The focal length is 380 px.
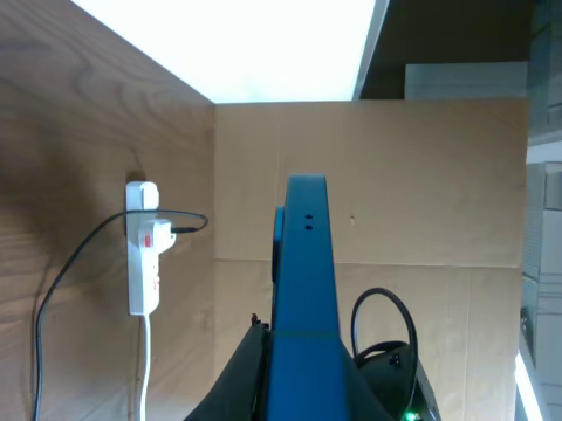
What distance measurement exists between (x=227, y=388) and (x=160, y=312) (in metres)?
0.69

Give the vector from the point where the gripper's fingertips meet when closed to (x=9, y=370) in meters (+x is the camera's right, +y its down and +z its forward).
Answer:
(-0.265, 0.121, 0.281)

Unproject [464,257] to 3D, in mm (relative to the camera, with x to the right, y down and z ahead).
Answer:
(442, 114, 895)

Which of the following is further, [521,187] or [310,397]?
[521,187]

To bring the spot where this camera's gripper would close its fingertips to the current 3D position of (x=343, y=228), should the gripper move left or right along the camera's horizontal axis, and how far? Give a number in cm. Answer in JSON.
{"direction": "right", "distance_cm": 15.4}

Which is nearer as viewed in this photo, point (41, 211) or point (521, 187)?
point (41, 211)

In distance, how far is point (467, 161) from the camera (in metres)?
0.87

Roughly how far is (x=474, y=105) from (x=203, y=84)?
2.023ft

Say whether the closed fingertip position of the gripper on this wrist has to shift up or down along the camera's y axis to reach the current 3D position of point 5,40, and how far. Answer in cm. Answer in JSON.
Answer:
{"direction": "up", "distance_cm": 19.4}

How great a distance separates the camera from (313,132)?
3.085ft

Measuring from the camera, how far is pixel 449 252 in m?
0.90

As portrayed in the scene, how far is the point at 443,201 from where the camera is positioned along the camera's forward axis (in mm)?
893

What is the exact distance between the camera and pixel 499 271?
2.893 ft

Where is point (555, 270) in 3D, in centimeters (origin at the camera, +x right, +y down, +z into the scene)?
(198.2, 43.5, 263.9)

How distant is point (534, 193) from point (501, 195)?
2358mm

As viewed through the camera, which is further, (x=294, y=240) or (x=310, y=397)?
(x=294, y=240)

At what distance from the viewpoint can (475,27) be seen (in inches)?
32.43

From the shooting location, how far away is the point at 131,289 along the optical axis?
58.8 centimetres

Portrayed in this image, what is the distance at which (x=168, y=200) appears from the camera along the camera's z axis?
733 millimetres

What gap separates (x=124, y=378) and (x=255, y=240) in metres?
0.48

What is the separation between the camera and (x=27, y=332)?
39.7 centimetres

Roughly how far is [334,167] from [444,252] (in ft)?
1.10

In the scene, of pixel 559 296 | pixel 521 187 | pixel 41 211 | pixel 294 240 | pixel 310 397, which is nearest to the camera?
pixel 310 397

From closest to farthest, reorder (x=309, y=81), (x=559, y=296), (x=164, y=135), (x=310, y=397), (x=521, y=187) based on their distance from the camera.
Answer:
(x=310, y=397)
(x=164, y=135)
(x=309, y=81)
(x=521, y=187)
(x=559, y=296)

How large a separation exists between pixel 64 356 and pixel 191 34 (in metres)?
0.47

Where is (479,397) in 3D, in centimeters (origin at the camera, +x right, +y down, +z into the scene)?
(48.8, 45.9, 90.7)

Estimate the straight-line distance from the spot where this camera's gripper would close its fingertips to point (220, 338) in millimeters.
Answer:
1010
